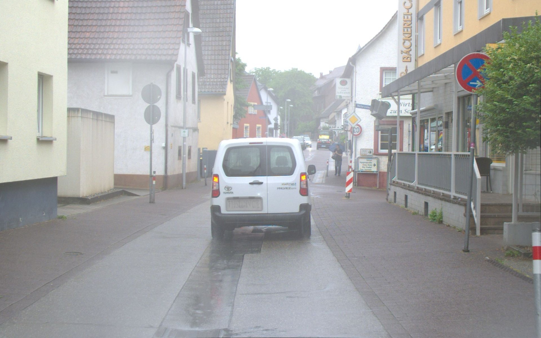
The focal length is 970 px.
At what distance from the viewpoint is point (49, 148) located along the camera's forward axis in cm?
1856

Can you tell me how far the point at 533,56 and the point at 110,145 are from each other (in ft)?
61.9

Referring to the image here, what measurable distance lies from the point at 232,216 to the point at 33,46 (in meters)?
4.78

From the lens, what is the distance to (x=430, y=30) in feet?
109

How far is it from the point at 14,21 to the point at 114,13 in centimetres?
2381

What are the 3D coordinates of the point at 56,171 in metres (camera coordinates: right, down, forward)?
(-4.19, 0.12, 19.11)

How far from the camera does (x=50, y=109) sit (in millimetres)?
19357

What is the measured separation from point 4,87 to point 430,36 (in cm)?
1967

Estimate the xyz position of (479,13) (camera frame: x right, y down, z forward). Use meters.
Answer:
(5.32, -3.83, 24.41)

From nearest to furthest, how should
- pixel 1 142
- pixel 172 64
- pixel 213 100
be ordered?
1. pixel 1 142
2. pixel 172 64
3. pixel 213 100

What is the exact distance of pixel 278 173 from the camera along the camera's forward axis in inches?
644

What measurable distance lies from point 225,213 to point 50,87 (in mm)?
5292

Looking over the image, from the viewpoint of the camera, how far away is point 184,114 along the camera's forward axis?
3923cm

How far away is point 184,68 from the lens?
3898cm

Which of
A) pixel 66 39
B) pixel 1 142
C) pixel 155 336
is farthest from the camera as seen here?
pixel 66 39

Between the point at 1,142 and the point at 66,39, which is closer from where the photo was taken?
the point at 1,142

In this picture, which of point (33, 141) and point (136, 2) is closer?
point (33, 141)

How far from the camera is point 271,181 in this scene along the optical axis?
16374mm

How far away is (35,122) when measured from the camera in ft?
57.8

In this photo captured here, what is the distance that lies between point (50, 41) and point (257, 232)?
5722 millimetres

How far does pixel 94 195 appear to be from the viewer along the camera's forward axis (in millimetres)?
27279

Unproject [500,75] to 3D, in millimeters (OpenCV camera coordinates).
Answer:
(3250, -1258, 13562)
